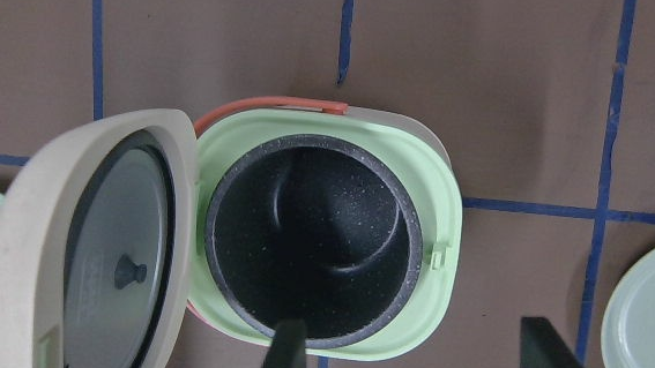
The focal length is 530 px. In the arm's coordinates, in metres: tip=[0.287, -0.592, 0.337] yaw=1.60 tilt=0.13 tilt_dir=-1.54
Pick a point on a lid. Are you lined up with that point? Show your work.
Lid: at (96, 213)
Going straight down, the gripper lands at: (429, 219)
Error right in the image ≈ -0.151 m
Error up in the image ≈ 0.023 m
Image right, in the arm's axes = (cos(yaw), sin(yaw)) = (cos(1.60), sin(1.60)) = (-0.029, 1.000)
Image up, in the arm's axes = (-sin(yaw), cos(yaw)) = (-1.000, -0.029)
Move = error right × image right + error up × image up = -0.151 × (-0.029, 1.000) + 0.023 × (-1.000, -0.029) = (-0.019, -0.152) m
New position = tip + move = (0.287, -0.592) + (-0.019, -0.152) = (0.268, -0.744) m
Distance to move = √((-0.019)² + (-0.152)²) = 0.153 m
Lined up (within 0.02 m)? 0.153 ≥ 0.02, so no
